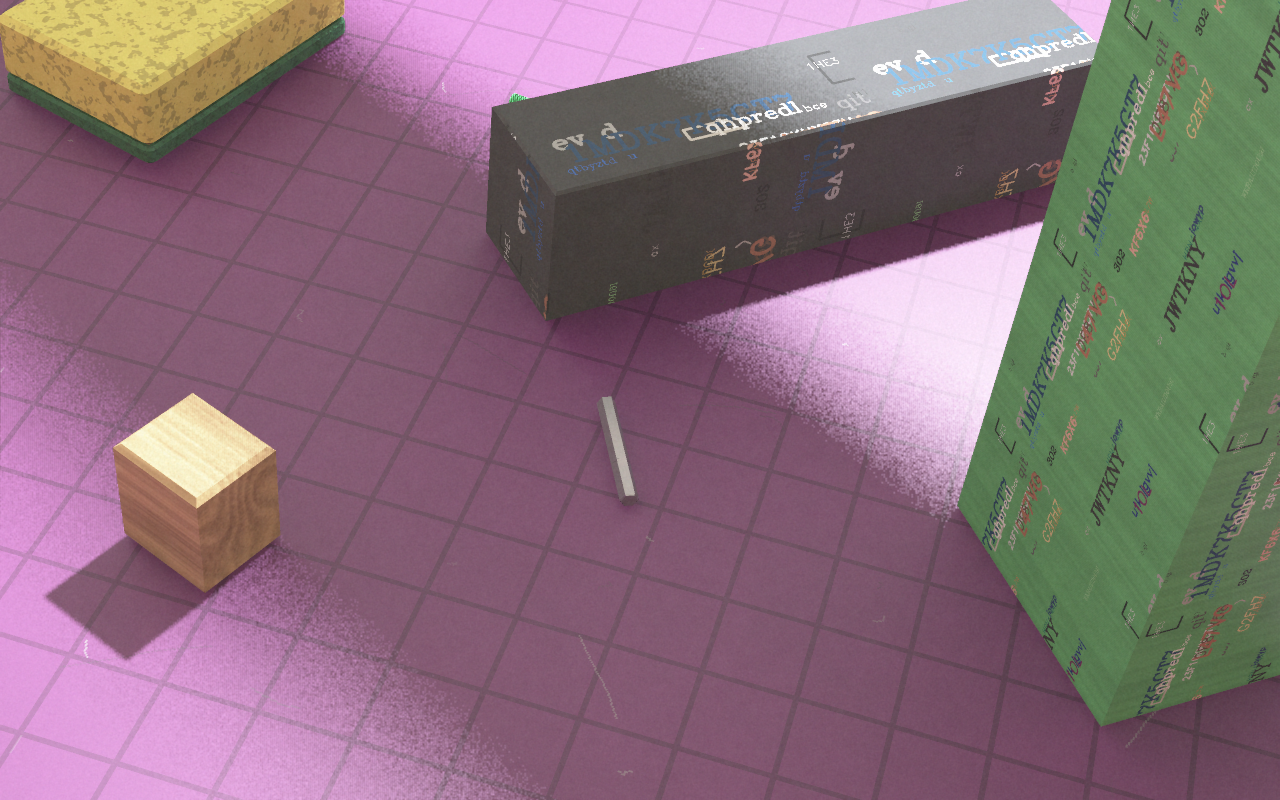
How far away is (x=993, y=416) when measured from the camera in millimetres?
478

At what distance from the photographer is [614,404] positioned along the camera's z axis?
1.694 feet

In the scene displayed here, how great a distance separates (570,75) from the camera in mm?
624

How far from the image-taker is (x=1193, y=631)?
44.3 cm

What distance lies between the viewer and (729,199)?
54.1 cm

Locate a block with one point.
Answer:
(198, 491)

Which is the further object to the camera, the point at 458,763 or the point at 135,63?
the point at 135,63

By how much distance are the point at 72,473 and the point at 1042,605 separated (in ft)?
0.785

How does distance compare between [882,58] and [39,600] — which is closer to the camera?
[39,600]

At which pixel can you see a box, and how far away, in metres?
(779, 148), 0.537 metres

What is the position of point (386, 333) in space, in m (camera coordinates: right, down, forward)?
(-0.069, -0.018, 0.532)

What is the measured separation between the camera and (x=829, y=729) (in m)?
0.452

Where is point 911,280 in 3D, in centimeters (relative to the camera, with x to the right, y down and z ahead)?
(7.8, -3.4, 56.8)

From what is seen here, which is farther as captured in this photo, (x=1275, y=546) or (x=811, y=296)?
(x=811, y=296)

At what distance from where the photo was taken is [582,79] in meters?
0.623

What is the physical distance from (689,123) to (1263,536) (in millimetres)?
195

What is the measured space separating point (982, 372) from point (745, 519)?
0.091 metres

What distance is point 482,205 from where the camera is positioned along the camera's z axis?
22.60 inches

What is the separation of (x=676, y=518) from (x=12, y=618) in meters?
0.160
